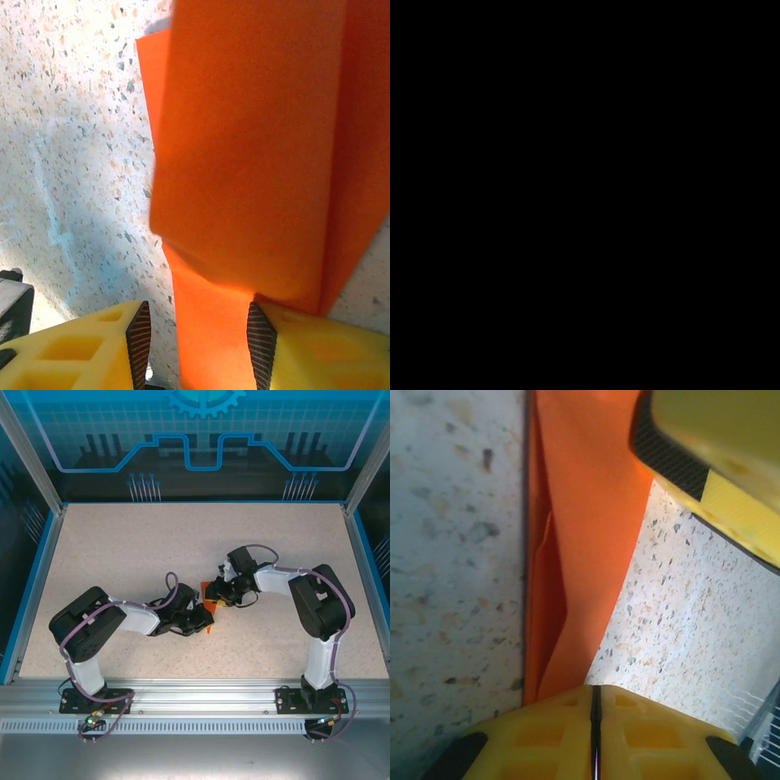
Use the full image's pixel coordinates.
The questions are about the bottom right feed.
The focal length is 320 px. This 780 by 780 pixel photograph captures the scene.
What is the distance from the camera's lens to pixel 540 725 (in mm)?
70

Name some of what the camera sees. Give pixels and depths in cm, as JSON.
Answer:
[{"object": "orange paper", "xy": [574, 552], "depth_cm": 7.4}, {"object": "table", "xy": [412, 552], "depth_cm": 4.8}]

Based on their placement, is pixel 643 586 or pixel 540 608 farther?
pixel 643 586

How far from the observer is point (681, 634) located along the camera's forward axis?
138 mm

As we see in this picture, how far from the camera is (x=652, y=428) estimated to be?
0.244ft

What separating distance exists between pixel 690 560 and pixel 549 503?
76 mm

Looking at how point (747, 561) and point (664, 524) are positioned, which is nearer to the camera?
point (664, 524)

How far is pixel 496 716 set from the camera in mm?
71

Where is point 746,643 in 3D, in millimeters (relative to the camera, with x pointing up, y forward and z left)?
(-45, 243, -127)

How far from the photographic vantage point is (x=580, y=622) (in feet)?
0.270

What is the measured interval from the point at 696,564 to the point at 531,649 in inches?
3.27

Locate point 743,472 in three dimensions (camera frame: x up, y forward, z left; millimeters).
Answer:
(14, 40, -20)

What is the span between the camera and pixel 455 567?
0.177ft

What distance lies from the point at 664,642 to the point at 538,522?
0.084 meters

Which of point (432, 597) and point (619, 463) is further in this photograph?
point (619, 463)

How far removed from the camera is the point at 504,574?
0.061 m

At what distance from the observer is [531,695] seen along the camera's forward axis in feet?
0.252

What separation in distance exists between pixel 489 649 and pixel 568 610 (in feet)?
0.071
